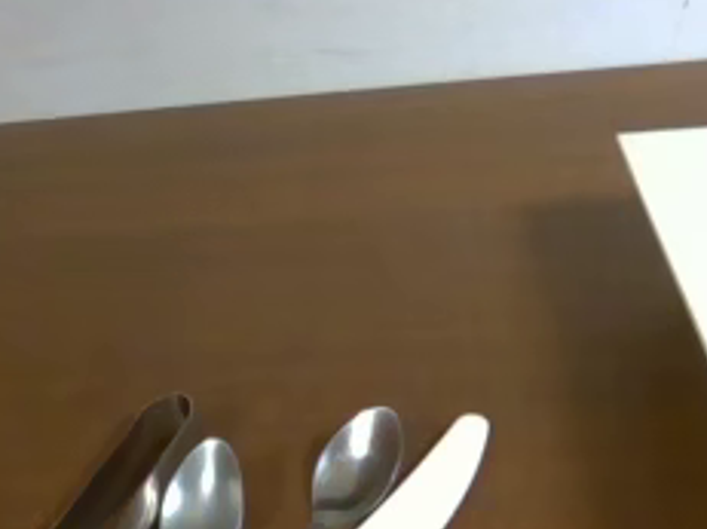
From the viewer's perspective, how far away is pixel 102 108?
0.616 metres

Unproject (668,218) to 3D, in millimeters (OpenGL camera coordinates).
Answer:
(109, 15, -365)

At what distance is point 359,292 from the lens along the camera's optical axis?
0.424 metres

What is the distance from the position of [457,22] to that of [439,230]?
17.7 cm

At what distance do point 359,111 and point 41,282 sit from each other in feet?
0.707

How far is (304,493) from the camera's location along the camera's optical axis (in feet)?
1.061

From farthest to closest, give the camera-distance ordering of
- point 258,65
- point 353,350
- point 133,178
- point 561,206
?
point 258,65 > point 133,178 > point 561,206 > point 353,350

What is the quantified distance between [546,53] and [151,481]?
14.95 inches

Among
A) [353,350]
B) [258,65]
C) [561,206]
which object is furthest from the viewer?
[258,65]

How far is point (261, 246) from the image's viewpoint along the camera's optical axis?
463 mm

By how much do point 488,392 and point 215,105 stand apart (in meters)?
0.316

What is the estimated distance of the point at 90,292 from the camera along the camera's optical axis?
44.3cm

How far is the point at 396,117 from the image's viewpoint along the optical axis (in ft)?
1.863

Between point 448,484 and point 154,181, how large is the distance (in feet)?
0.905

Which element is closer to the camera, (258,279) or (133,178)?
(258,279)

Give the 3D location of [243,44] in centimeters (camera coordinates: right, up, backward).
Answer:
(-6.6, 12.7, -59.5)

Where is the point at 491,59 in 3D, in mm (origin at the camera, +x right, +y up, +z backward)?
(77, 116, -598)

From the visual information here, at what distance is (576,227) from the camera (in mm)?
452

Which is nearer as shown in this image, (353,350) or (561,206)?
(353,350)

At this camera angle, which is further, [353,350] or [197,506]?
[353,350]

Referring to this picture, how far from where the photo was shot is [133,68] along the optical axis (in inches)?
23.74

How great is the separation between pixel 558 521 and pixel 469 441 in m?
0.043

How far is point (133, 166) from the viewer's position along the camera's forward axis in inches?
21.56
